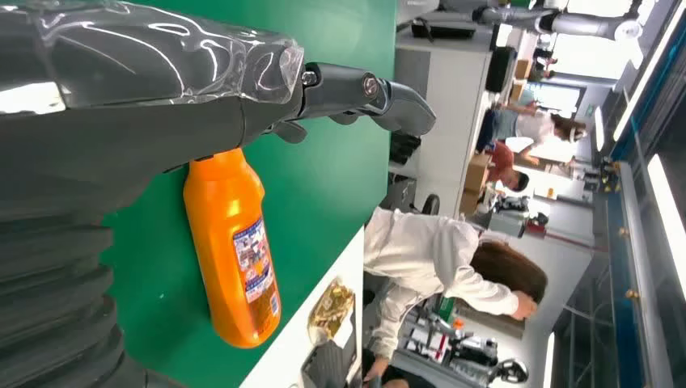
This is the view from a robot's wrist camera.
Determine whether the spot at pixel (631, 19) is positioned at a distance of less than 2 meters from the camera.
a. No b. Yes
b
